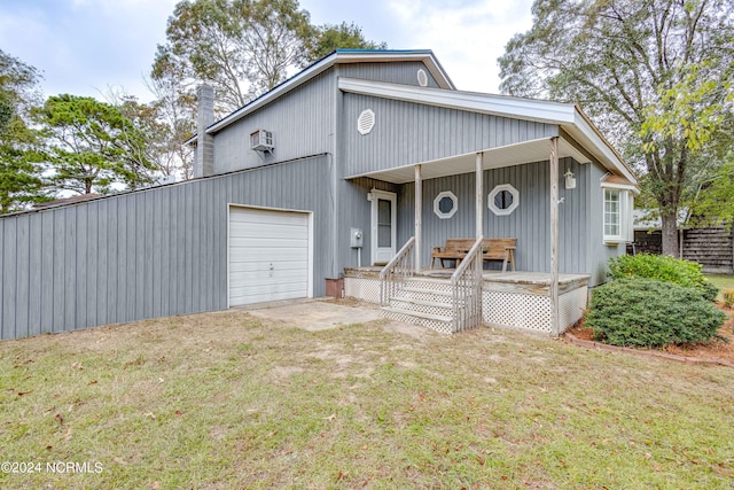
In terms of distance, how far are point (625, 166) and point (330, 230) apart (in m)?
6.77

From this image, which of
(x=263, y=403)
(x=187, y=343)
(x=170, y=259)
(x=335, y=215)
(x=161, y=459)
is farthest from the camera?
(x=335, y=215)

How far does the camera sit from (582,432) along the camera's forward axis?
2.33 m

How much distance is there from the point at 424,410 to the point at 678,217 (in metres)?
17.2

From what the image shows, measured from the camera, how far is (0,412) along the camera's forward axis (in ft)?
8.16

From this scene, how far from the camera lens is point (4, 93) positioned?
34.0 feet

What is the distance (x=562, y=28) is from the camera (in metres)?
13.3

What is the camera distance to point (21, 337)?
4.27 metres

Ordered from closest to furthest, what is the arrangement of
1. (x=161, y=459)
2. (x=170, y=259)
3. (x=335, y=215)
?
(x=161, y=459), (x=170, y=259), (x=335, y=215)

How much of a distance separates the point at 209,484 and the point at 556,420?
2357 millimetres

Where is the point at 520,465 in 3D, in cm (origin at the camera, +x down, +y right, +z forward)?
(130, 90, 197)

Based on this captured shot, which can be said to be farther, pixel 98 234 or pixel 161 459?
pixel 98 234

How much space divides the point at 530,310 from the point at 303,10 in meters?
17.7

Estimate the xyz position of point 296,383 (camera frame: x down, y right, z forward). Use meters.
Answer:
(1.26, -0.64, 3.04)

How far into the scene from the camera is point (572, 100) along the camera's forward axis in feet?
44.9

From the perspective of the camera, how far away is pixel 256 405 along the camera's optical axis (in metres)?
2.62

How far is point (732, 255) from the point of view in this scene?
13.6 m

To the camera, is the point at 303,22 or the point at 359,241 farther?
the point at 303,22

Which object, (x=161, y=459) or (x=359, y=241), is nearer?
(x=161, y=459)

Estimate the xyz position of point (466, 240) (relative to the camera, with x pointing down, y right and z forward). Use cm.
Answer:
(-11, 228, 767)

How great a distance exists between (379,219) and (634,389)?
6384 mm

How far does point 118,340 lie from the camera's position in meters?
4.26

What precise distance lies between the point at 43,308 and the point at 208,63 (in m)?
15.4
